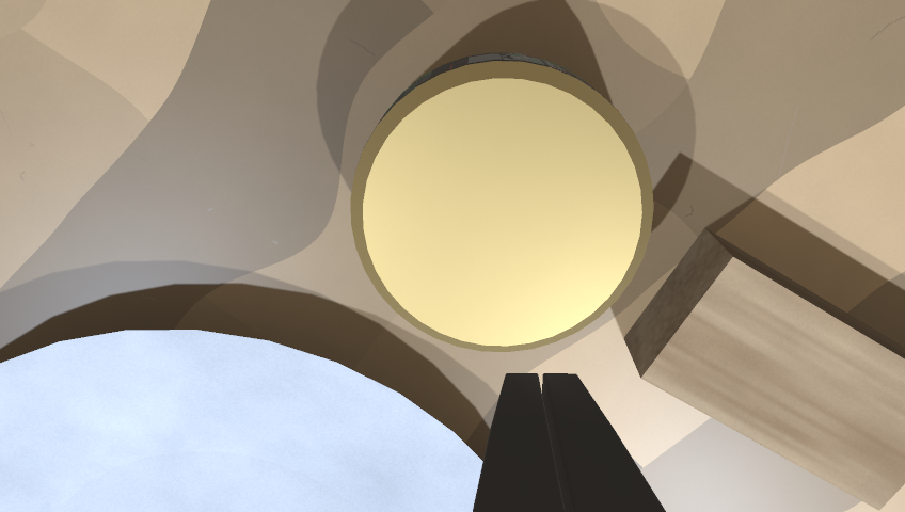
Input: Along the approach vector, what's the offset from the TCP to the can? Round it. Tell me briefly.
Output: 10 cm in the pointing direction.
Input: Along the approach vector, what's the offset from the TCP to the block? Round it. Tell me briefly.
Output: 10 cm in the pointing direction.
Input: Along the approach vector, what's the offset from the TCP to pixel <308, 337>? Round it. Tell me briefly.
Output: 13 cm in the pointing direction.
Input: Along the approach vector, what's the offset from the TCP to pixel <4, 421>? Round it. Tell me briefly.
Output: 12 cm in the pointing direction.
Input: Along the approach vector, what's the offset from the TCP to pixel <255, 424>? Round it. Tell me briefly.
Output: 12 cm in the pointing direction.
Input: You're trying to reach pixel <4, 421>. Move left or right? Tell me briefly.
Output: Left, judging by the image.
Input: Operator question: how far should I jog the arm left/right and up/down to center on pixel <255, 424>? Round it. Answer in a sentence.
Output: Correction is 8 cm left and 8 cm down.
